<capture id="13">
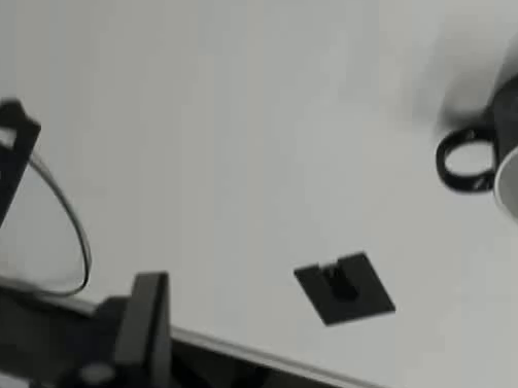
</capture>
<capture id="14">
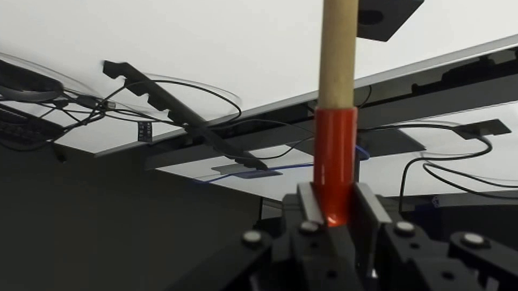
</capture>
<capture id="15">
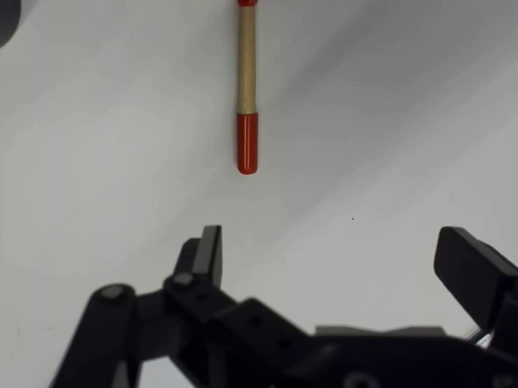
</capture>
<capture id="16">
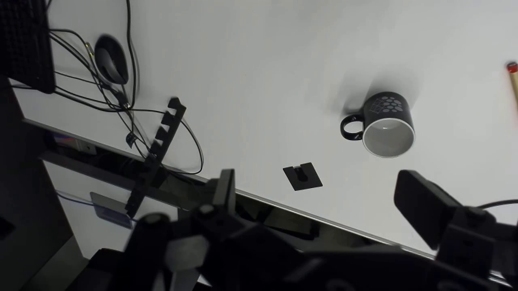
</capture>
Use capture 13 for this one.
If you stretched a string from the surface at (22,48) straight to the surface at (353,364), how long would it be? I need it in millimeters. 471 mm
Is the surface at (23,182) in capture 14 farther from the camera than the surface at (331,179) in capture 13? Yes
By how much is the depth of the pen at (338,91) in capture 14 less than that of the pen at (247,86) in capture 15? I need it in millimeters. 132 mm
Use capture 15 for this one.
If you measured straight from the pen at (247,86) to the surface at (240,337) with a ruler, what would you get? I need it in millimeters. 237 mm
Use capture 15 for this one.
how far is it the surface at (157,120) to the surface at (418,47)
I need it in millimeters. 208 mm
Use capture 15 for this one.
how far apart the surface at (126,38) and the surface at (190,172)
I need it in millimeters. 110 mm
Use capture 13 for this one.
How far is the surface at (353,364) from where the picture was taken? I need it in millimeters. 823 mm
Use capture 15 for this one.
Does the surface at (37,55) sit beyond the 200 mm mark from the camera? Yes
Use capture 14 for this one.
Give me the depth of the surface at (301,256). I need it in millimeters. 112 mm
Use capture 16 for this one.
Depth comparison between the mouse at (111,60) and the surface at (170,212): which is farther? The surface at (170,212)
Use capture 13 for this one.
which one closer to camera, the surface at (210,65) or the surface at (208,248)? The surface at (210,65)
